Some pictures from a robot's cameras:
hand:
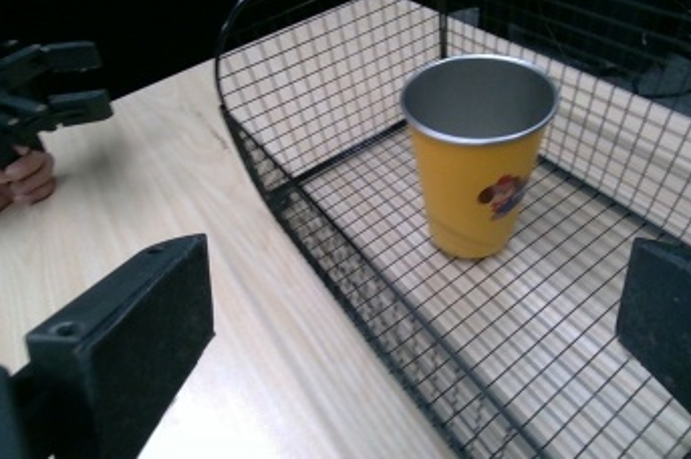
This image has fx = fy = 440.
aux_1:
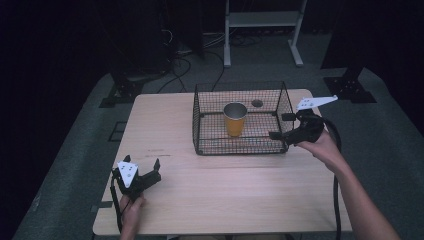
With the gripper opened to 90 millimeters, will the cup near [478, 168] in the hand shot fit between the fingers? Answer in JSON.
{"result": true}
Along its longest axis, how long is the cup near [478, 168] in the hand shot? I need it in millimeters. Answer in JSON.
{"result_mm": 117}
